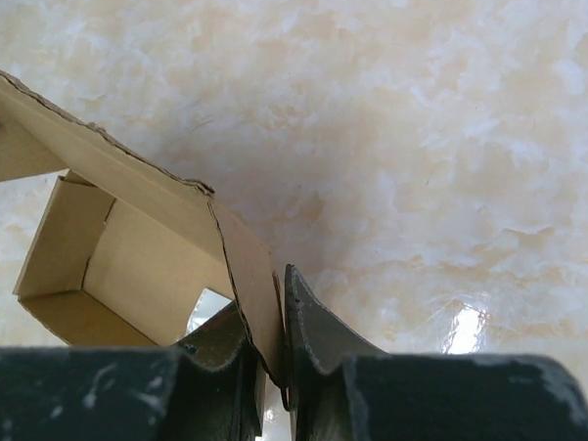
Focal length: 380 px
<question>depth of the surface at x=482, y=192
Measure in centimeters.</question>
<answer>Approximately 25.0cm.</answer>
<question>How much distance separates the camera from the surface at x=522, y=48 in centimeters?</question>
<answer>It's 25.7cm away.</answer>
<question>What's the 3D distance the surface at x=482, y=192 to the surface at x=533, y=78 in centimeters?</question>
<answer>Somewhere around 8.3cm.</answer>
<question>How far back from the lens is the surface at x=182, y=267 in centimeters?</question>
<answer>Depth: 27.6cm.</answer>
